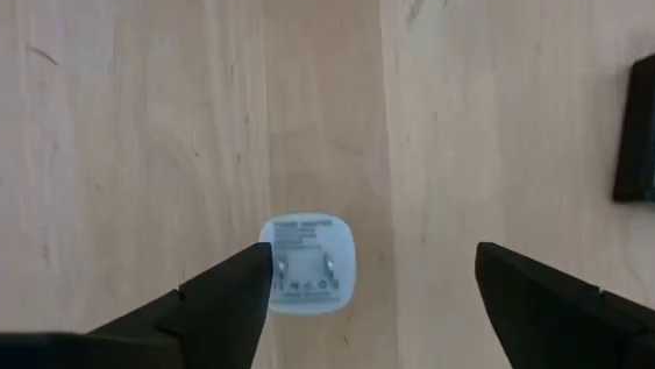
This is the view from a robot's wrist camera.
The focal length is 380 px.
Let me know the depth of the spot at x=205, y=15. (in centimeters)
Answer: 15.2cm.
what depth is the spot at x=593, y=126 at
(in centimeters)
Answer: 15.7cm.
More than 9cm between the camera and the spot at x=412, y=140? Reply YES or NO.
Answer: YES.
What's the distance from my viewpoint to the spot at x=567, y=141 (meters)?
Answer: 0.156m.
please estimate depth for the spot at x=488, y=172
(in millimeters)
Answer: 153mm.
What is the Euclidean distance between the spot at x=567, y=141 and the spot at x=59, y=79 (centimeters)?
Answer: 20.5cm.
